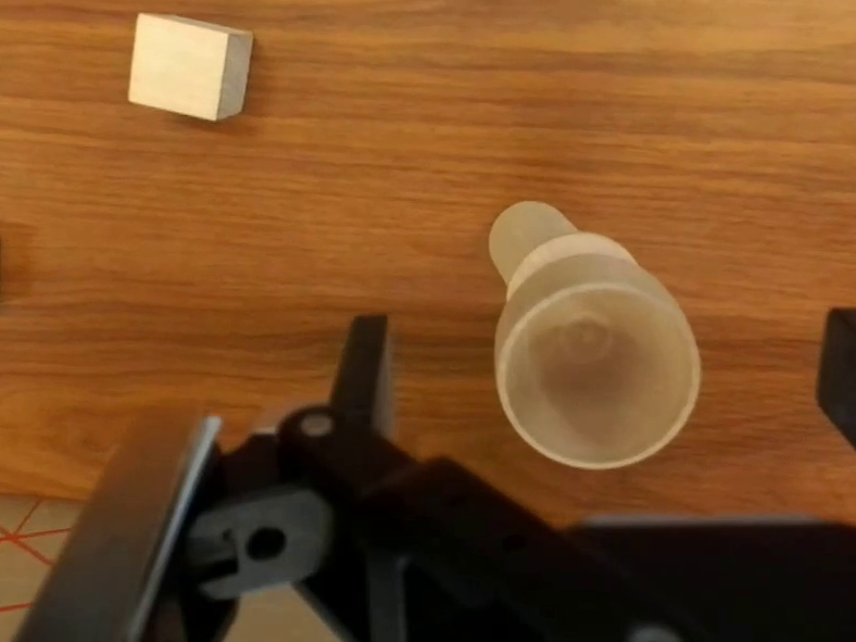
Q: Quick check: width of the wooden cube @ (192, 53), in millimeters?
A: Somewhere near 37 mm.
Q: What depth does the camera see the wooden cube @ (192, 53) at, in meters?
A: Depth: 0.263 m.
